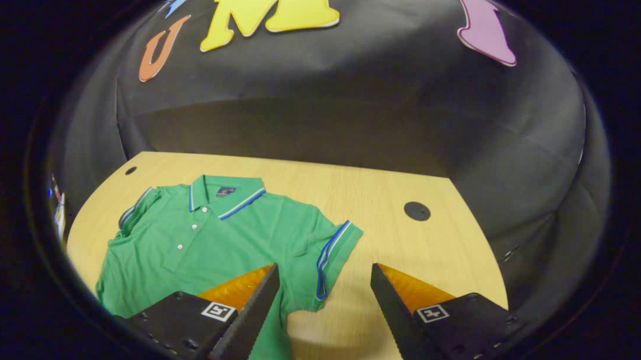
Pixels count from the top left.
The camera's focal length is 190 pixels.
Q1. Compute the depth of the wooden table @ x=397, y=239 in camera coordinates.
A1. about 256 millimetres

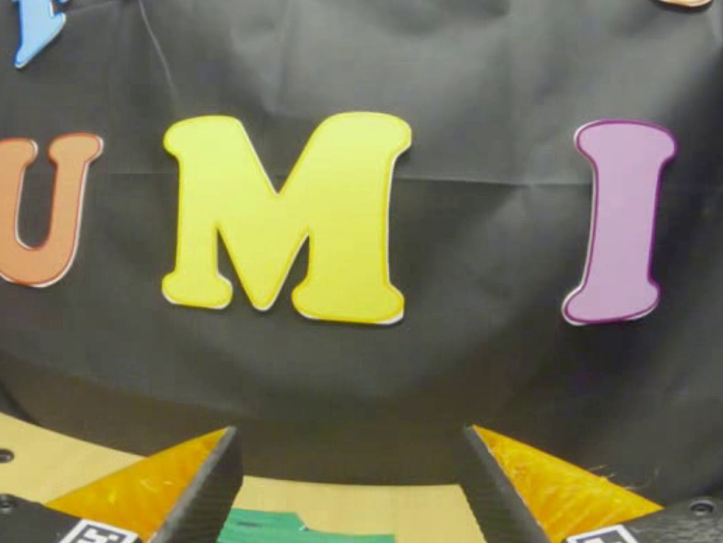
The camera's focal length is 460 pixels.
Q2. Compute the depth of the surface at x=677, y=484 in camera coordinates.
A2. about 563 millimetres

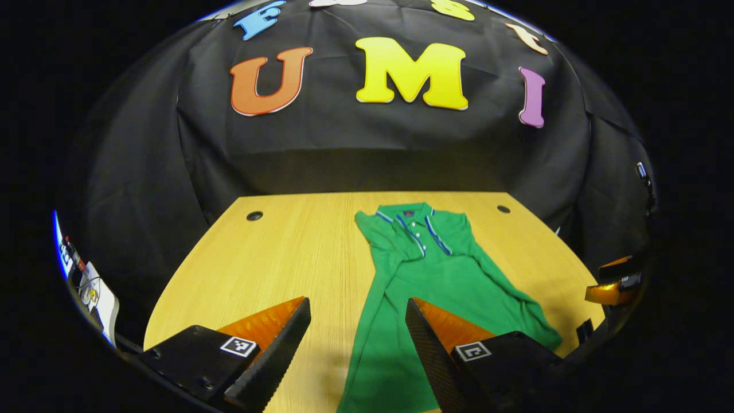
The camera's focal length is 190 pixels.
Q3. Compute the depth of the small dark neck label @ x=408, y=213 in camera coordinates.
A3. about 434 millimetres

